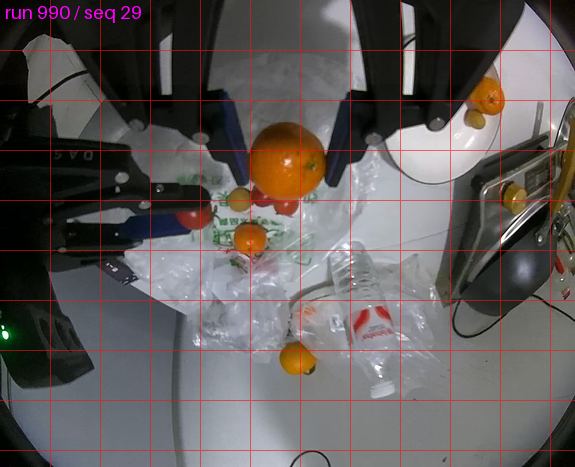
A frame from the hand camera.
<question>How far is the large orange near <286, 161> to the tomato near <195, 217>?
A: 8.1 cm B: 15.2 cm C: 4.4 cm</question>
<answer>A</answer>
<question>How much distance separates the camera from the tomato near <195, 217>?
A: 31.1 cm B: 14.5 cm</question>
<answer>B</answer>
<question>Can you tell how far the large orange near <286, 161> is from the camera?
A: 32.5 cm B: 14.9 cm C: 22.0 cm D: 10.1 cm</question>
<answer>D</answer>
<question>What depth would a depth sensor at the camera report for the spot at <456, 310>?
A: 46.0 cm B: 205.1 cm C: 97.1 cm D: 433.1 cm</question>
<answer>A</answer>
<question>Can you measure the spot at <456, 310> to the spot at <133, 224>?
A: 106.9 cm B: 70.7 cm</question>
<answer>B</answer>
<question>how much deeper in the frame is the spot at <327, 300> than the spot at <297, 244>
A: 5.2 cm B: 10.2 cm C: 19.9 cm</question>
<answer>B</answer>
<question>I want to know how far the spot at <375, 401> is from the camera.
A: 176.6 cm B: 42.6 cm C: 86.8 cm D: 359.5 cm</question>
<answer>B</answer>
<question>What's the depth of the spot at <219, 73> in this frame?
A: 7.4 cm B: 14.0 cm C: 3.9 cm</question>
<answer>B</answer>
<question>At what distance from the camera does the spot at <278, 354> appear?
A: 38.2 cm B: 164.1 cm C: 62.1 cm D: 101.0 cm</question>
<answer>C</answer>
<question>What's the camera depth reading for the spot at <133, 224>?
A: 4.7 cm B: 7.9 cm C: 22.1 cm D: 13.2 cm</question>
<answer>D</answer>
